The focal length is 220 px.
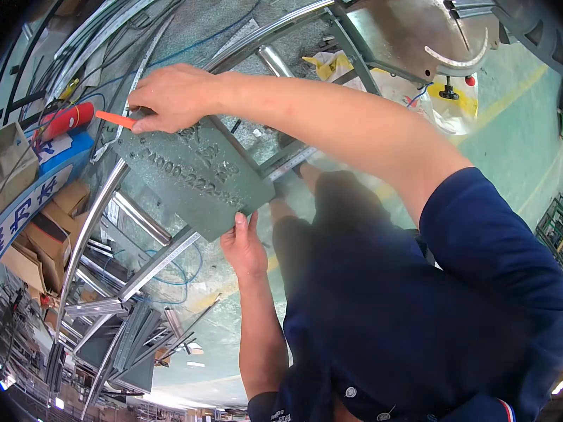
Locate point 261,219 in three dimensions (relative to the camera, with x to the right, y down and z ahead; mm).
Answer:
(-127, 57, 1386)

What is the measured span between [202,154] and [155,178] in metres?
0.10

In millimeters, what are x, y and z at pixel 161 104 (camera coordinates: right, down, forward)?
(-149, -133, 215)

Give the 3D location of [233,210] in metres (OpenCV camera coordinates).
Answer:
(-0.085, -0.002, 0.382)

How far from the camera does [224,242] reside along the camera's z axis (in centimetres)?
40.8

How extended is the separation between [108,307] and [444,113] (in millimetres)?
1565

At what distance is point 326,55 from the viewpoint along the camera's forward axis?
86.5 cm

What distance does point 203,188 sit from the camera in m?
0.35

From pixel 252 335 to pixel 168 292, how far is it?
1.57 meters

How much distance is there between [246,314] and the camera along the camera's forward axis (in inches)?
15.06

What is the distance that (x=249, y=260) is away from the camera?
387mm

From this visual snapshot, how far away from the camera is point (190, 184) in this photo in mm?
347

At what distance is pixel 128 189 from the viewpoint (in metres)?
1.11

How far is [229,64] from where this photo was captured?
31.1 centimetres

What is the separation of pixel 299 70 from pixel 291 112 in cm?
92.9

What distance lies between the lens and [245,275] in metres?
0.39

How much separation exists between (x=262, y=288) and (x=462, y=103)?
1.00 metres
